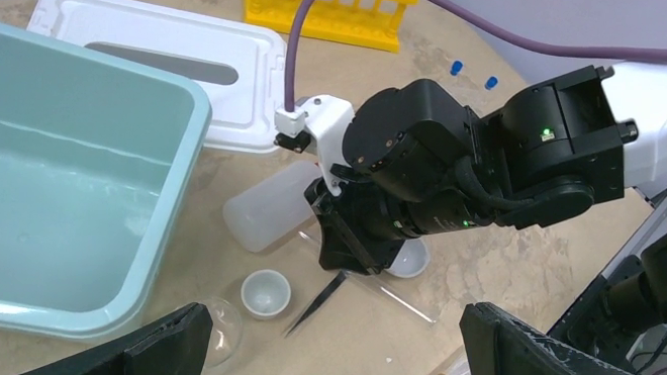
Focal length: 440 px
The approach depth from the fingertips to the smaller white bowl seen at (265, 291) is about 6.2 in.
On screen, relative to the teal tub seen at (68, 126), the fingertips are lower.
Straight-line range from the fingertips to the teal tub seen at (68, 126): 14.8 in.
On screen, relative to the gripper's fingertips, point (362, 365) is lower.
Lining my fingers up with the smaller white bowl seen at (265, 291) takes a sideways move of 3.4 in left.
